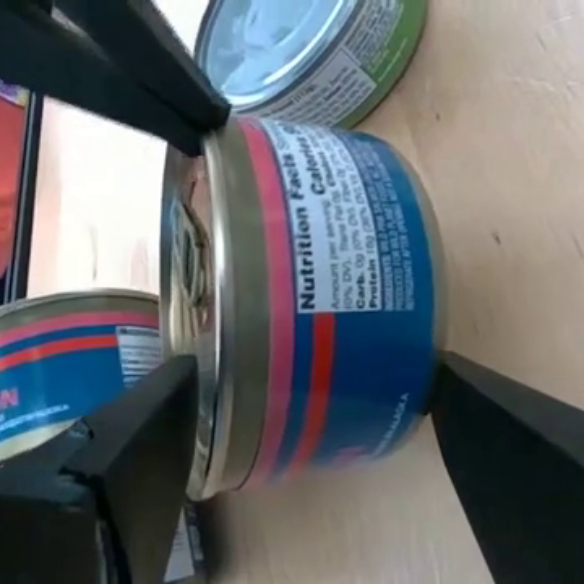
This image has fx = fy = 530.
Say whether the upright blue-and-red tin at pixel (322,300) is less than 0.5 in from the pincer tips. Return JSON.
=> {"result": false}
